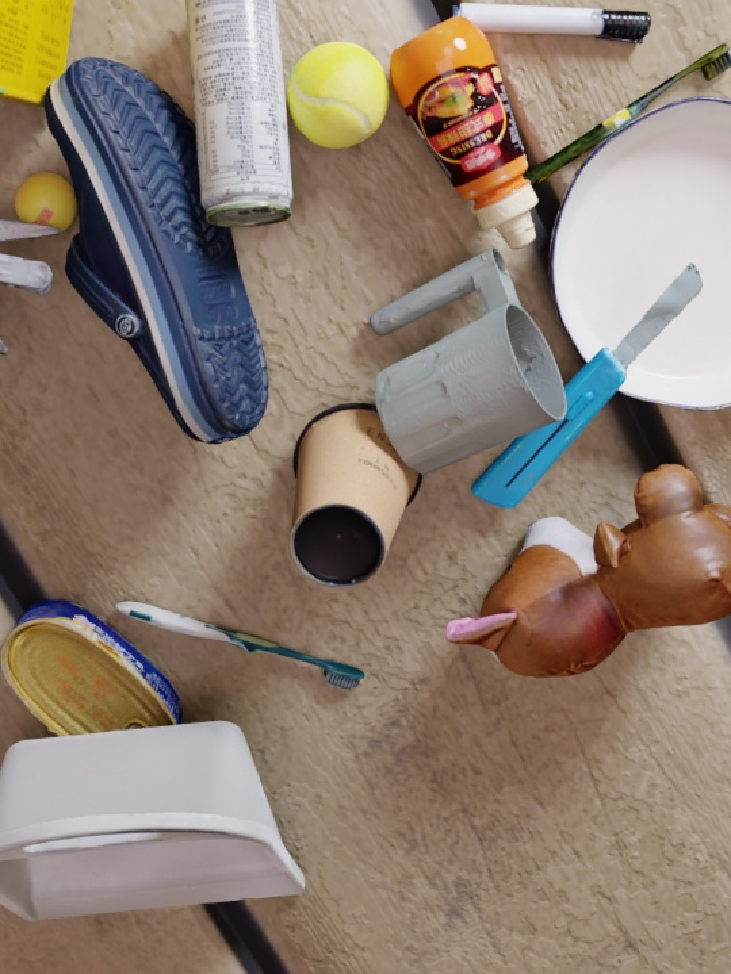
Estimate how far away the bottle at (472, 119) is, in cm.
80.1
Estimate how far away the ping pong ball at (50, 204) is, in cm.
81.6
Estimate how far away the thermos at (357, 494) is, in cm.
83.0
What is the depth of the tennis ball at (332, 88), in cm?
79.2
